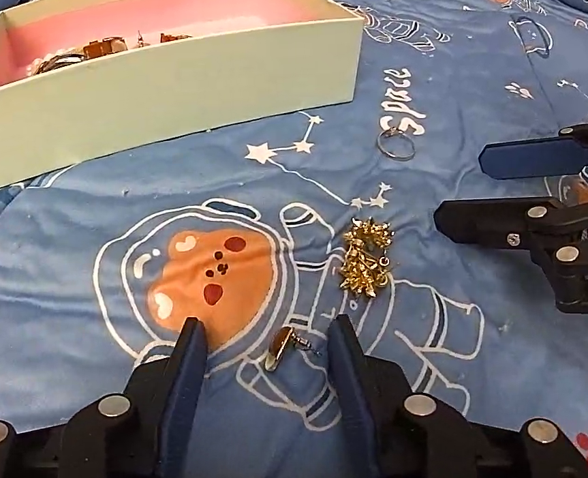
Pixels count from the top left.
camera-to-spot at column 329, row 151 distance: 7.3 inches
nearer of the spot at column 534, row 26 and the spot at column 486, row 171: the spot at column 486, row 171
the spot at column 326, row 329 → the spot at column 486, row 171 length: 4.8 inches
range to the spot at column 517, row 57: 11.3 inches
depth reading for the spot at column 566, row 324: 5.0 inches
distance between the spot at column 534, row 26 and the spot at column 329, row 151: 11.8 inches
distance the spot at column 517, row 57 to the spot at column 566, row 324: 10.1 inches
